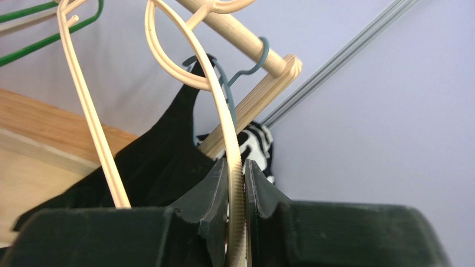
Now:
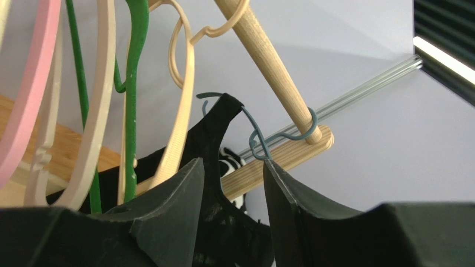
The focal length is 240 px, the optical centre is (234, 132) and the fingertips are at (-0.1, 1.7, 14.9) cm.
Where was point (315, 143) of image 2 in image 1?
[280, 74]
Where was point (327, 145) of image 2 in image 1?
[291, 73]
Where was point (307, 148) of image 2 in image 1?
[273, 83]
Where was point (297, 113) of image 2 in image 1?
[245, 46]
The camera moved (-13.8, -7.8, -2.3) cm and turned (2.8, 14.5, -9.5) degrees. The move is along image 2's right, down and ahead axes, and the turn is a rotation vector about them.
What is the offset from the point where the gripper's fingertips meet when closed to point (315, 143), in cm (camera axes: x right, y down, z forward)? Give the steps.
Match in image 1: (280, 74)
Lens distortion: small
Without the rotation = (280, 74) rotated by (-2.8, -14.5, 9.5) degrees = (226, 90)
Disparity in x = 226 - 315 = -89 px
Pixels from centre = 226 - 234 = -8 px
Depth = (focal length × move right - pixels from centre × move ahead) / disparity = (240 × (-13.8) - (-8) × (-2.3)) / (-89) = (-3312 - 18.4) / (-89) = -3330.4 / (-89) = 37.4 cm
Right of the camera ≈ 12.8 cm
Down from the camera ≈ 1.7 cm
Offset = (right, down, depth) - fingertips = (12.8, 1.7, 37.4) - (-0.1, 1.7, 14.9) = (12.9, 0.0, 22.5) cm
Between the fingers? no
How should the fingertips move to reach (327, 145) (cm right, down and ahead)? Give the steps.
Match in image 1: (291, 73)
Lens distortion: small
Without the rotation = (291, 73) rotated by (-2.8, -14.5, 9.5) degrees = (237, 92)
Disparity in x = 237 - 327 = -90 px
Pixels from centre = 237 - 234 = 3 px
Depth = (focal length × move right - pixels from centre × move ahead) / disparity = (240 × (-13.8) - 3 × (-2.3)) / (-90) = (-3312 - (-6.9)) / (-90) = -3305.1 / (-90) = 36.7 cm
Right of the camera = (x - centre x) × depth / focal length = (327 - 234) × 36.7 / 240 = 14.2 cm
Down from the camera = (y - centre y) × depth / focal length = (145 - 132) × 36.7 / 240 = 2.0 cm
Offset = (right, down, depth) - fingertips = (14.2, 2.0, 36.7) - (-0.1, 1.7, 14.9) = (14.3, 0.3, 21.8) cm
Between the fingers? no
